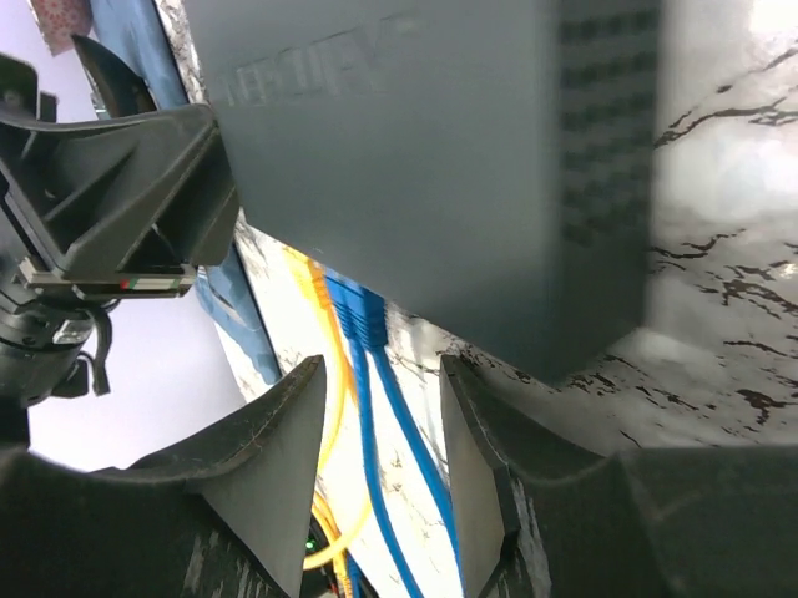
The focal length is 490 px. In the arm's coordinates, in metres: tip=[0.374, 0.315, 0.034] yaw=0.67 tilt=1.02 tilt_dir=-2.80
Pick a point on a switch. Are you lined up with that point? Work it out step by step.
Switch: at (412, 150)
Where the gripper would land if lowered vertically: (430, 345)
Error right in the image ~ 0.026 m (as if seen from straight overhead; perspective puts the point's pixel left of the landing spot)
Error up in the image ~ 0.074 m
Image right, in the arm's axes = (cos(yaw), sin(yaw)) = (cos(0.67), sin(0.67)) = (0.784, 0.621)
Image up, in the arm's axes = (-sin(yaw), cos(yaw)) = (-0.621, 0.784)
Move = error right * image right + error up * image up = 0.026 * (0.784, 0.621) + 0.074 * (-0.621, 0.784) = (-0.026, 0.074) m
New position = tip + move = (0.374, 0.315) + (-0.026, 0.074) = (0.348, 0.389) m
Length of the move = sqrt((-0.026)**2 + 0.074**2) = 0.078 m
Lined up (within 0.02 m)? 0.078 >= 0.02, so no
